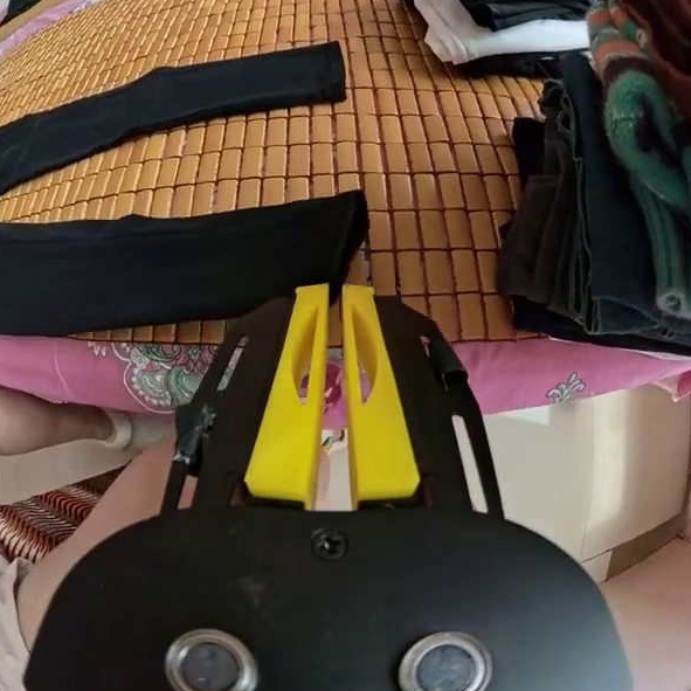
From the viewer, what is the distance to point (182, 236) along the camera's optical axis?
27.6cm

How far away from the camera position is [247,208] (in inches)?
11.14

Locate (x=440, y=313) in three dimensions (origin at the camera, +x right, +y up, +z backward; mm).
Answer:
(82, 26, -277)

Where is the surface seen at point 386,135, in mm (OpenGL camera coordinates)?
(46, 220, -299)

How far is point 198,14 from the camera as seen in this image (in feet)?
1.118

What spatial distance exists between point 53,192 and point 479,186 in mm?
539

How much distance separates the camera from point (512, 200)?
0.939 ft

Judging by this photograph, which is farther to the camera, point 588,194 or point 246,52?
point 246,52

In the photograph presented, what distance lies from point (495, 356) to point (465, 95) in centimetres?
30.3

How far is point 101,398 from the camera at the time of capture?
0.301 metres

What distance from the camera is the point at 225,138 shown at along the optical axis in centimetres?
30.1

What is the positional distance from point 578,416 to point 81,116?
1.331 meters

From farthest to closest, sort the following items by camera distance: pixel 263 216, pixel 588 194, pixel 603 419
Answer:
pixel 603 419 > pixel 263 216 > pixel 588 194

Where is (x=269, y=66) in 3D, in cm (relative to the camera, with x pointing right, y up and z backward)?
(-9.5, 34.6, -30.7)

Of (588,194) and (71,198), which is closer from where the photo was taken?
(588,194)

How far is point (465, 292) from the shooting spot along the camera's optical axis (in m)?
0.280

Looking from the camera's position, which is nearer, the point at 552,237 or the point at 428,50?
the point at 552,237

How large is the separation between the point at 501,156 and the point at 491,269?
13.5cm

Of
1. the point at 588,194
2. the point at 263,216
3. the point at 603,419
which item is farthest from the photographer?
the point at 603,419

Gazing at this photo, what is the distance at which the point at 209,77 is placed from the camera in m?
0.306

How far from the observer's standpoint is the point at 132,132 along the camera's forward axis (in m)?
0.300

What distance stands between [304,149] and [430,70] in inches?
8.22

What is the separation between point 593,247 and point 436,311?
13.7cm
